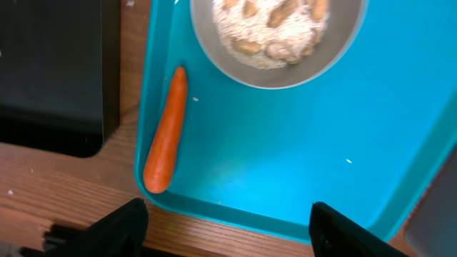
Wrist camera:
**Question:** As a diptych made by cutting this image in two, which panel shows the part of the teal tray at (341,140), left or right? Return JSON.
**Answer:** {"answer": "right"}

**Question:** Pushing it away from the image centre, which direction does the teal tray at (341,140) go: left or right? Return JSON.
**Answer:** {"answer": "right"}

